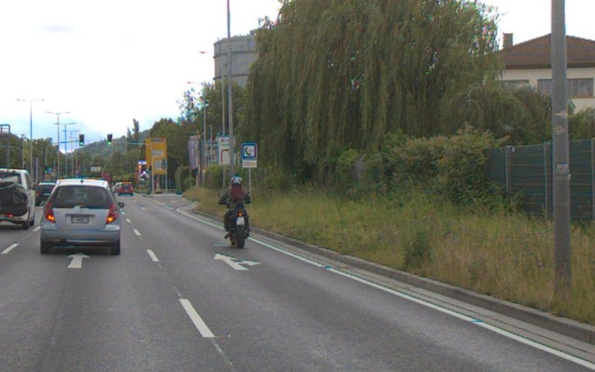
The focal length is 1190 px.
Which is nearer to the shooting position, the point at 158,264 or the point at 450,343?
the point at 450,343

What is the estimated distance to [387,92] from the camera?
5183 centimetres

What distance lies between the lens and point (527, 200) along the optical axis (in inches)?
1082

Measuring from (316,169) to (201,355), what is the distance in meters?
44.1

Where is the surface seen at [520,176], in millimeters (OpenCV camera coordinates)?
(4996, -217, 27751)

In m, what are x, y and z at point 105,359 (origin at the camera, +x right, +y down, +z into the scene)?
(-1.70, 1.46, 10.49)

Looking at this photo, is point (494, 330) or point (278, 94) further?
point (278, 94)

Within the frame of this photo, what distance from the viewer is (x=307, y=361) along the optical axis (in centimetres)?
1075

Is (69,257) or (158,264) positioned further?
(69,257)

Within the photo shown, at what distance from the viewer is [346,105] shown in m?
51.9

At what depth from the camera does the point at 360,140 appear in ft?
173

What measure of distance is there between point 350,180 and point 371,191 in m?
9.49

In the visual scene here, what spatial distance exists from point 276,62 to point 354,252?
32383mm

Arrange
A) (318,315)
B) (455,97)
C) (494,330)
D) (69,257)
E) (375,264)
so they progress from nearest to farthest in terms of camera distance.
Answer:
(494,330) < (318,315) < (375,264) < (69,257) < (455,97)

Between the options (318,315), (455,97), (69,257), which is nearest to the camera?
(318,315)

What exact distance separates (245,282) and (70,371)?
32.7ft

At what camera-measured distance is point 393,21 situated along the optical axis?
175 feet

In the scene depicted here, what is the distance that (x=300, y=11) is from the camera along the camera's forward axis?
179ft

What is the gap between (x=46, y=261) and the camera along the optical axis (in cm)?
2456

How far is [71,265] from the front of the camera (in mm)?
23423

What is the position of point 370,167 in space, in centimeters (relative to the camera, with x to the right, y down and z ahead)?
(259, -62, 4304)

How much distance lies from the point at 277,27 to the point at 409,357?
48.0m

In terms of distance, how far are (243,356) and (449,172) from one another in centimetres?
2154
